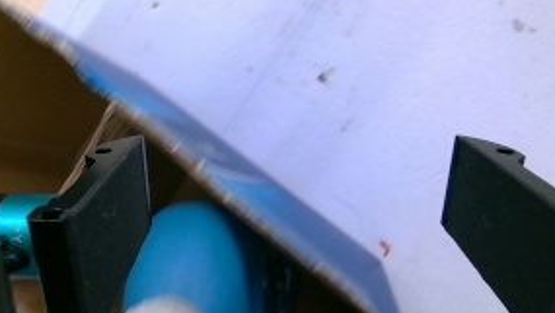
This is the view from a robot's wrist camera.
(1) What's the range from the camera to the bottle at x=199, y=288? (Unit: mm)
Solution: 148
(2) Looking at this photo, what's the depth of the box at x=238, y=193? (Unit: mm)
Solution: 176
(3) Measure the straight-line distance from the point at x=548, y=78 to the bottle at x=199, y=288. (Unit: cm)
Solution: 28.9
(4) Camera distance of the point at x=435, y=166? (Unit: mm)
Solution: 313
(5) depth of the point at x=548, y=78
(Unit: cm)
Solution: 30.6
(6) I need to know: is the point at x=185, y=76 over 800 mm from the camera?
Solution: no
